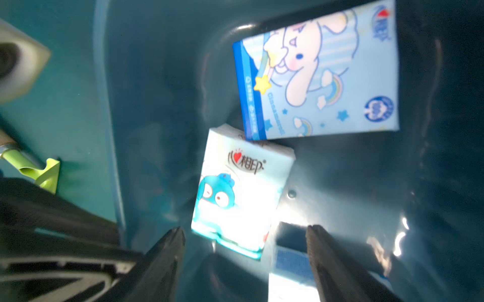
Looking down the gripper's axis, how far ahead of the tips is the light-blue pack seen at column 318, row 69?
roughly 2.3 cm
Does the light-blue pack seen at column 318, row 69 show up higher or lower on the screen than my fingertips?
higher
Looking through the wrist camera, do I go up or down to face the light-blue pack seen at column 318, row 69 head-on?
up
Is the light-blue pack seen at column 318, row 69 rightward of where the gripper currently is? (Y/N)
Y
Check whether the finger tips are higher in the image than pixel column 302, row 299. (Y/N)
Y
